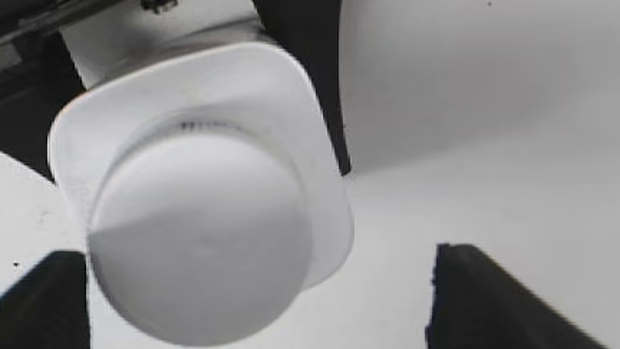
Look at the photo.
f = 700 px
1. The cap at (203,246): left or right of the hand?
Going by the photo, left.
